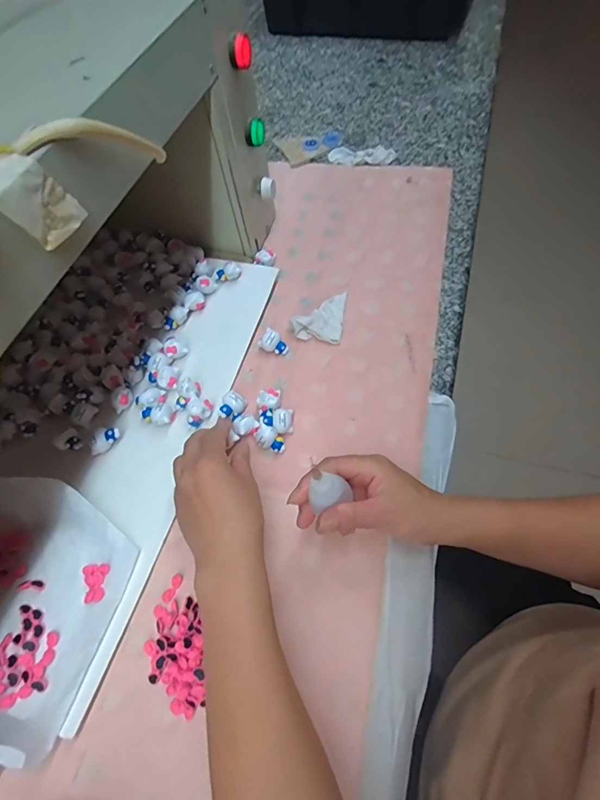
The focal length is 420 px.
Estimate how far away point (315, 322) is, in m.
0.498
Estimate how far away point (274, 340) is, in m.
0.484
